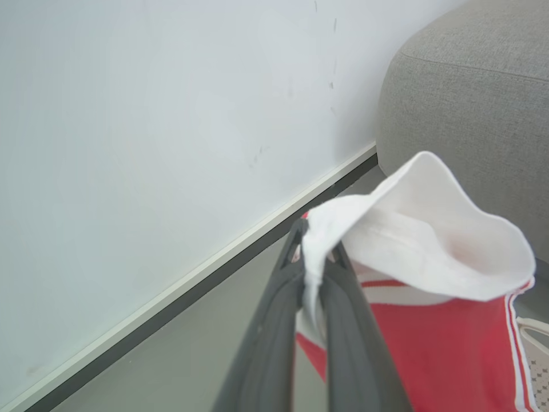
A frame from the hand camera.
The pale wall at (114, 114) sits 368 millimeters from the camera.
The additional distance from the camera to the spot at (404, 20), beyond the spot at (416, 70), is 161 millimeters.
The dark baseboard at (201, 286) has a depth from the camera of 565 millimeters.
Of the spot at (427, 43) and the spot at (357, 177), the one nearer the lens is the spot at (427, 43).
